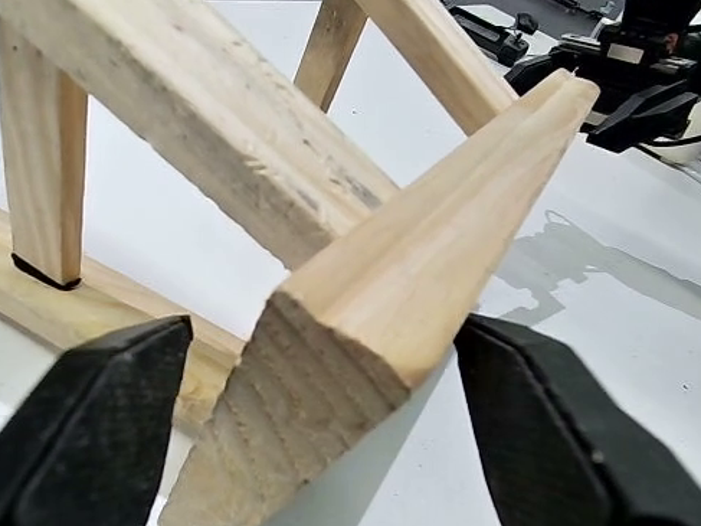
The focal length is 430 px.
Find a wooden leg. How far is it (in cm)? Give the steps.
Position in the image: (341, 19)
Opposite edges: (310, 37), (351, 55)
Apparent size = √((351 − 310)² + (55 − 37)²) = 45 px
Physical size ≈ 2.4 cm
Distance from the camera = focal length × physical size / apparent size = 430 × 2.4 / 45 = 22.9 cm
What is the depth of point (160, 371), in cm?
9.3
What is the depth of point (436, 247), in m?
0.09
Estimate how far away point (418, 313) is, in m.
0.07
